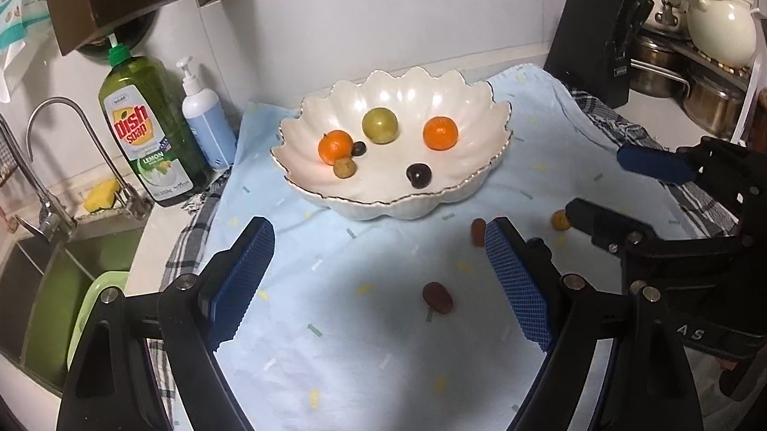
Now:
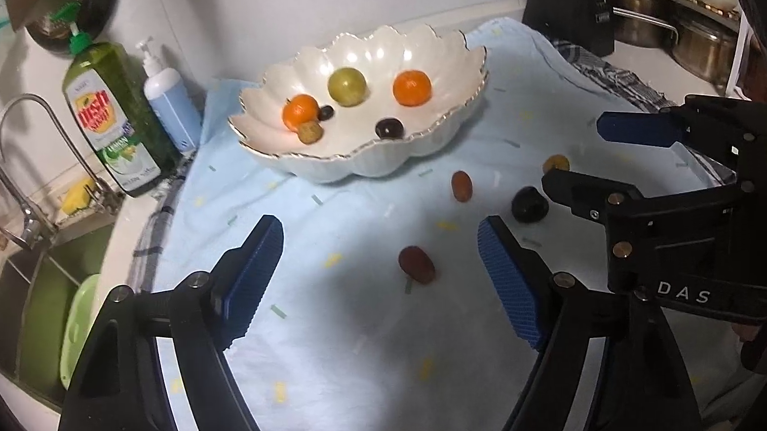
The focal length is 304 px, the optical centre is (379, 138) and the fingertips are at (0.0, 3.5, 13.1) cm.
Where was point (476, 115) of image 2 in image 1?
[496, 166]
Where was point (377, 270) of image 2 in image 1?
[403, 300]
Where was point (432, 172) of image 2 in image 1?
[454, 216]
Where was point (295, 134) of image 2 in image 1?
[330, 167]
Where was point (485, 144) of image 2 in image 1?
[503, 194]
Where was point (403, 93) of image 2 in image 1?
[432, 138]
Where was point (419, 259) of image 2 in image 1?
[440, 293]
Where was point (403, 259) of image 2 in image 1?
[426, 292]
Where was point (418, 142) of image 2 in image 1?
[448, 194]
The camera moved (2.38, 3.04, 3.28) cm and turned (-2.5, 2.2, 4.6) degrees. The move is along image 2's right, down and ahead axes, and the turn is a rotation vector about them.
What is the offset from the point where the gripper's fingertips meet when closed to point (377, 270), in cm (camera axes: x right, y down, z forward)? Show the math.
Same point in image 1: (403, 300)
Lens distortion: too large to triangulate
Depth ≈ 20.6 cm
Right of the camera ≈ -0.1 cm
Down from the camera ≈ 9.7 cm
Offset = (right, down, depth) - fingertips = (-0.1, 9.7, 20.6) - (0.0, 3.5, 13.1) = (-0.1, 6.2, 7.5) cm
Between the fingers? no
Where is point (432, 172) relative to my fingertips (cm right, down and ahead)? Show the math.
Same point in image 1: (454, 216)
Lens distortion: too large to triangulate
Depth ≈ 27.4 cm
Right of the camera = (x - centre x) · depth / focal length = (432 - 379) · 27.4 / 304 = 4.8 cm
Down from the camera = (y - centre y) · depth / focal length = (172 - 138) · 27.4 / 304 = 3.1 cm
Offset = (right, down, depth) - fingertips = (4.8, 3.1, 27.4) - (0.0, 3.5, 13.1) = (4.8, -0.4, 14.3) cm
Between the fingers? no
